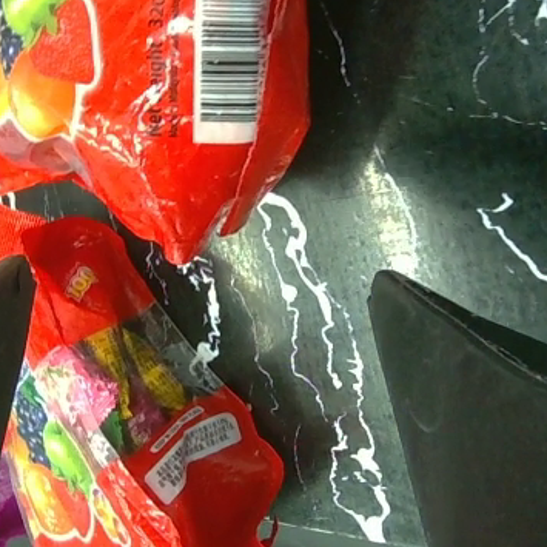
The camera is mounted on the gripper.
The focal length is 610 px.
Does dragging the red bag at [142, 467] leftward take it away from the middle of the image? yes
To get the red bag at [142, 467] centred in the shot as soon as possible, should the camera turn right or left? left
